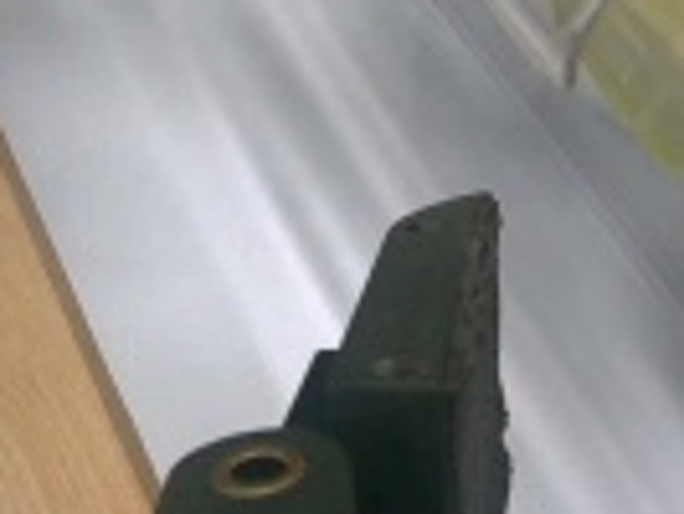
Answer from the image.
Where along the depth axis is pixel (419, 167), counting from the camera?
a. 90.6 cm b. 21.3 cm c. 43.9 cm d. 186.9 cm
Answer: b. 21.3 cm
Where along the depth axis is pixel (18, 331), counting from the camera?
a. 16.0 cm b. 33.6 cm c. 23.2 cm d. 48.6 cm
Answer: c. 23.2 cm
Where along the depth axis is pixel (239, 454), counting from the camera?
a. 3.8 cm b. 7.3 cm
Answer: b. 7.3 cm
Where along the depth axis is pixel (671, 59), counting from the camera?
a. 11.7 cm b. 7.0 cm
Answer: a. 11.7 cm
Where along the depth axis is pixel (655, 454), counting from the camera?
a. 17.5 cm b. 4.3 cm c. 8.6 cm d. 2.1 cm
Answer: a. 17.5 cm
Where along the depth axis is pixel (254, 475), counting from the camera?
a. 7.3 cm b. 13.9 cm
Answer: a. 7.3 cm
